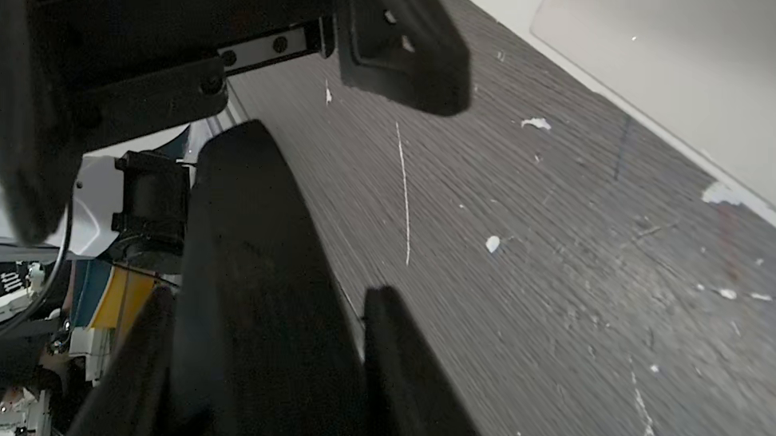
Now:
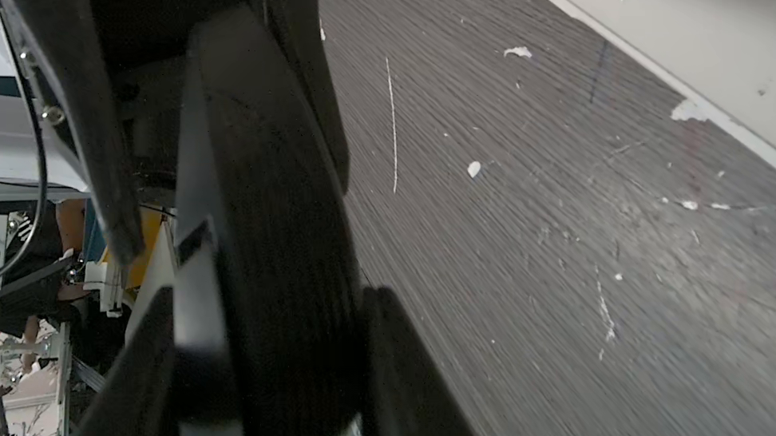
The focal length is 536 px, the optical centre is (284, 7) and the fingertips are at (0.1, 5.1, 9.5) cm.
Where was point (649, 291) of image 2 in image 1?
[689, 385]
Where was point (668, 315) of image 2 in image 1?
[711, 414]
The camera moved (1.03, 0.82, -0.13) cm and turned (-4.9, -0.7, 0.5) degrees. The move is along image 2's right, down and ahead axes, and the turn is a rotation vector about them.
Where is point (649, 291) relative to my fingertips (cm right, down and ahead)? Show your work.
Match in image 1: (689, 385)
Lens distortion: small
Without the rotation = (689, 385) rotated by (4.9, 0.7, -0.5) degrees = (680, 320)
Parallax in x = 680 - 649 = 31 px
Pixels from centre = 680 - 284 = 396 px
Depth = (focal length * move right - pixels from centre * move ahead) / parallax = (536 * 1.03 - 396 * (-0.13)) / 31 = (552.08 - (-51.48)) / 31 = 603.56 / 31 = 19.5 cm
Right of the camera ~ 13.3 cm
Down from the camera ~ 9.6 cm
Offset = (right, down, depth) - fingertips = (13.3, 9.6, 19.5) - (0.1, 5.1, 9.5) = (13.2, 4.5, 10.0) cm
Would closing now pinch that exact spot? no
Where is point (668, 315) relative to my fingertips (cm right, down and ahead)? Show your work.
Match in image 1: (711, 414)
Lens distortion: small
Without the rotation = (711, 414) rotated by (4.9, 0.7, -0.5) degrees = (700, 346)
Parallax in x = 700 - 668 = 32 px
Pixels from centre = 700 - 284 = 416 px
Depth = (focal length * move right - pixels from centre * move ahead) / parallax = (536 * 1.03 - 416 * (-0.13)) / 32 = (552.08 - (-54.08)) / 32 = 606.16 / 32 = 18.9 cm
Right of the camera ~ 13.6 cm
Down from the camera ~ 10.2 cm
Offset = (right, down, depth) - fingertips = (13.6, 10.2, 18.9) - (0.1, 5.1, 9.5) = (13.5, 5.1, 9.4) cm
Would closing now pinch that exact spot? no
